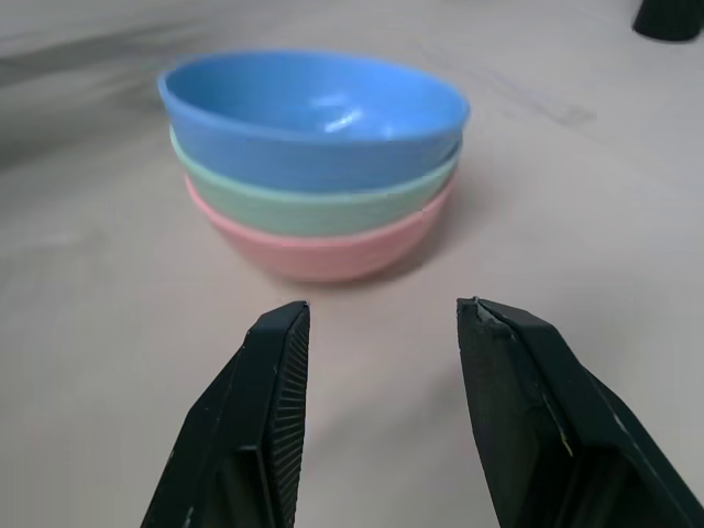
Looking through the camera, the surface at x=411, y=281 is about 0.22 m away.
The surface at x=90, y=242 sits 0.25 m from the camera.
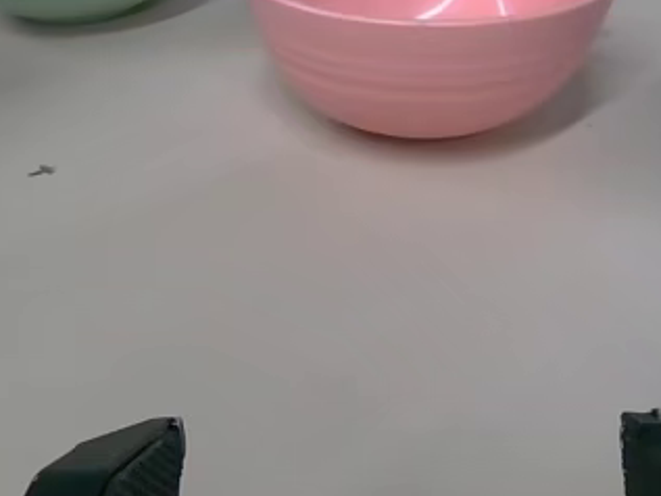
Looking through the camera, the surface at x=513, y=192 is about 0.27 m away.
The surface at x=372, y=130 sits 0.29 m from the camera.
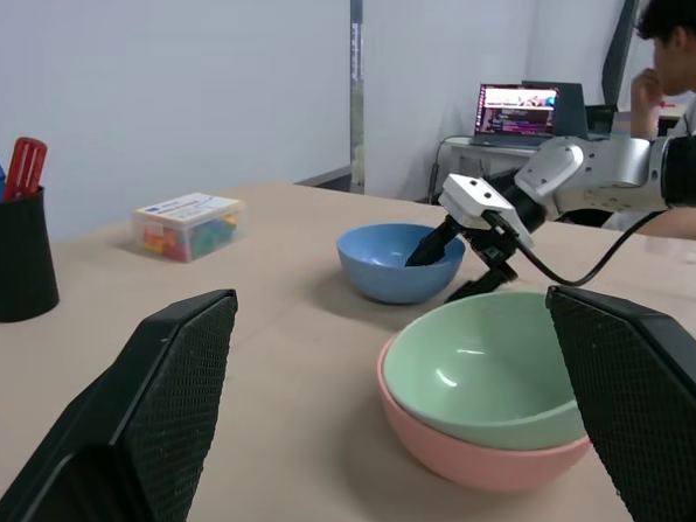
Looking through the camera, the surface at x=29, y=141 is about 0.42 m away.
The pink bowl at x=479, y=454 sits 0.23 m from the camera.
